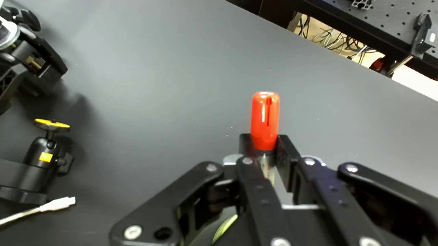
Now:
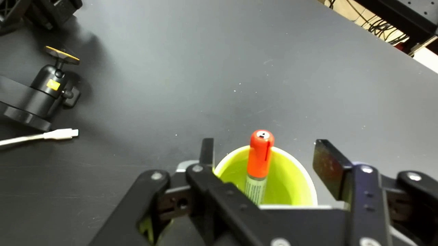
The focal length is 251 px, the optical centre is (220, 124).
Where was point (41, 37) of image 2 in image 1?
[30, 104]
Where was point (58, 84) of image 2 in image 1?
[50, 155]
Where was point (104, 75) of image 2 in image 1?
[95, 135]
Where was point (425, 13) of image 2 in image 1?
[398, 34]
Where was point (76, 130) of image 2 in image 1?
[72, 198]
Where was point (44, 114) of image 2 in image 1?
[39, 187]
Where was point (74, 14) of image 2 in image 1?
[60, 78]
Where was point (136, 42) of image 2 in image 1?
[124, 97]
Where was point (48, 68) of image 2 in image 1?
[39, 140]
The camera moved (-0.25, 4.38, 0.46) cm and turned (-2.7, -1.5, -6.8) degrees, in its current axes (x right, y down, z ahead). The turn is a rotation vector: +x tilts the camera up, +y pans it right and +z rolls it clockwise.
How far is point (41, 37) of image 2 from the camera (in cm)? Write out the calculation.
In image 1: (30, 104)
Lens distortion: small
Without the rotation = (30, 104) rotated by (2.7, 1.5, 6.8) degrees = (43, 71)
Parallax in y = 71 − 37 = 34 px
Pixels from centre = 71 − 124 = -53 px
Depth = (focal length × move down − pixels from centre × move ahead) ÷ parallax = (251 × 4.38 − (-53) × 0.46) ÷ 34 = (1099.38 − (-24.38)) ÷ 34 = 1123.76 ÷ 34 = 33.1 cm
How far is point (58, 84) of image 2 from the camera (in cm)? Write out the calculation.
In image 1: (50, 155)
Lens distortion: small
Without the rotation = (50, 155) rotated by (2.7, 1.5, 6.8) degrees = (58, 123)
Parallax in y = 123 − 84 = 39 px
Pixels from centre = 123 − 124 = -1 px
Depth = (focal length × move down − pixels from centre × move ahead) ÷ parallax = (251 × 4.38 − (-1) × 0.46) ÷ 39 = (1099.38 − (-0.46)) ÷ 39 = 1099.84 ÷ 39 = 28.2 cm
